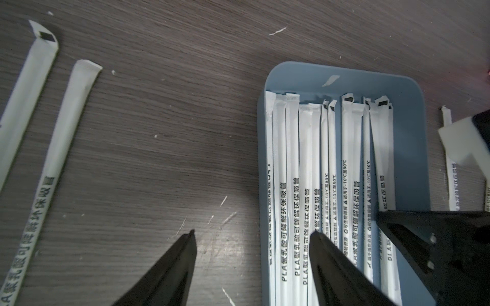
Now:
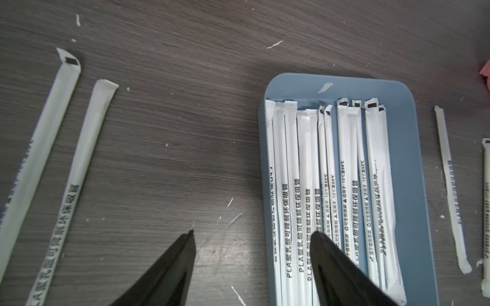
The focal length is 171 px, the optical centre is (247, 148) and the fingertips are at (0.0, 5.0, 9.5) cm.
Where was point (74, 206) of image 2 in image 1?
[50, 201]
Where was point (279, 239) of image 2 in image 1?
[275, 241]
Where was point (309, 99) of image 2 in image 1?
[313, 93]
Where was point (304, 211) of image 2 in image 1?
[302, 212]
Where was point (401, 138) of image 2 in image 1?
[408, 138]
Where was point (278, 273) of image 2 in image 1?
[272, 276]
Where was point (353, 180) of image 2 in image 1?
[354, 181]
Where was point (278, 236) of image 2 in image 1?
[274, 237]
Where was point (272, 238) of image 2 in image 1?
[267, 239]
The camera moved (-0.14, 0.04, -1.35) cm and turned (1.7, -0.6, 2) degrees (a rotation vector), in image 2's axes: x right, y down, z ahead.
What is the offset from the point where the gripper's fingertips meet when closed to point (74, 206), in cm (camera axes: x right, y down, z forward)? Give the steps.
In image 1: (50, 201)
Lens distortion: small
With the camera's turn undone = (50, 201) rotated by (-1.7, 0.6, -2) degrees = (54, 213)
Shift in x = 54 − 74 = -20 px
Pixels from centre = 54 − 247 = -193 px
Depth = (focal length × move right − pixels from centre × move ahead) / shift = (171 × (-0.14) − (-193) × (-1.35)) / (-20) = (-23.94 − 260.55) / (-20) = -284.49 / (-20) = 14.2 cm
Right of the camera ≈ -14.4 cm
Down from the camera ≈ 4.6 cm
From the fingertips = (right, down, depth) − fingertips = (-14.4, 4.6, 14.2) − (0.0, 5.0, 9.5) = (-14.4, -0.4, 4.7) cm
Between the fingers? no
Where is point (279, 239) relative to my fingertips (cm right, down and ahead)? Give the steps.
In image 1: (275, 241)
Lens distortion: small
With the camera's turn undone = (275, 241) rotated by (-1.7, 0.6, -2) degrees = (281, 247)
Shift in y = 247 − 239 = 8 px, too small to triangulate
Depth by eye ≈ 17.8 cm
Right of the camera ≈ 3.3 cm
Down from the camera ≈ 8.9 cm
From the fingertips = (right, down, depth) − fingertips = (3.3, 8.9, 17.8) − (0.0, 5.0, 9.5) = (3.3, 3.9, 8.3) cm
Between the fingers? no
